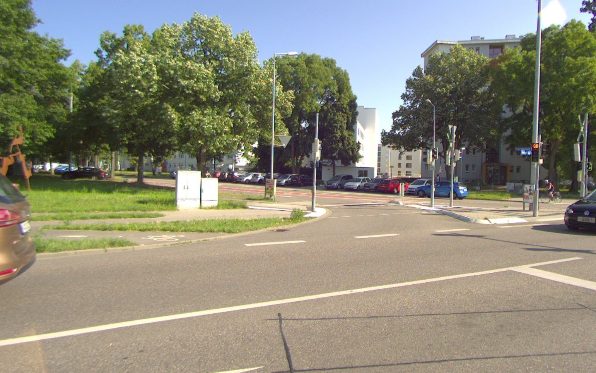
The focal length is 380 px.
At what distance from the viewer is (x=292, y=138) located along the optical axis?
68233mm

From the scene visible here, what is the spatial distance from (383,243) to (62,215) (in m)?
6.13

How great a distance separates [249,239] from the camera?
344 inches

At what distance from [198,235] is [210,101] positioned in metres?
20.3

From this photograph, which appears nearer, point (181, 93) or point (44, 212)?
point (44, 212)

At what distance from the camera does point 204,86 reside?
22.4 metres

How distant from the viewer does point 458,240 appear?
891cm

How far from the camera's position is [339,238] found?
29.8 ft

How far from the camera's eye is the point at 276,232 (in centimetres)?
988

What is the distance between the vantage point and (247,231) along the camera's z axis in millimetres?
9948

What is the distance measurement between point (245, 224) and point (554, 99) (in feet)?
113

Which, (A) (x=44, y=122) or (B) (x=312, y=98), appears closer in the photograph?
(A) (x=44, y=122)

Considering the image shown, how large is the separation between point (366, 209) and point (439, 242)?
8.47m

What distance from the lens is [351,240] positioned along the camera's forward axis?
344 inches

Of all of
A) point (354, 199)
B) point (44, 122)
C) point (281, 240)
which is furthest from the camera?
point (44, 122)

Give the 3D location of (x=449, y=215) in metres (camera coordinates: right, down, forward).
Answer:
(5.87, 1.09, 14.49)

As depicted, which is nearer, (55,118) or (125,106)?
(125,106)

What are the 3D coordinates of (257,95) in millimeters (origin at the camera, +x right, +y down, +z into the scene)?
(-2878, -6213, 27132)

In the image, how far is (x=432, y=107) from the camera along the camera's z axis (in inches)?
1737

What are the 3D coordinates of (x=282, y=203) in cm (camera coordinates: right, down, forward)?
(-74, 81, 1918)

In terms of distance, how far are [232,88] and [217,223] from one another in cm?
1519

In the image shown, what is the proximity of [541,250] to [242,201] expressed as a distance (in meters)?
13.6

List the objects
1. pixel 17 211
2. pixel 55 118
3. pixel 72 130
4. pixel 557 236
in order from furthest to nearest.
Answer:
pixel 72 130
pixel 55 118
pixel 557 236
pixel 17 211
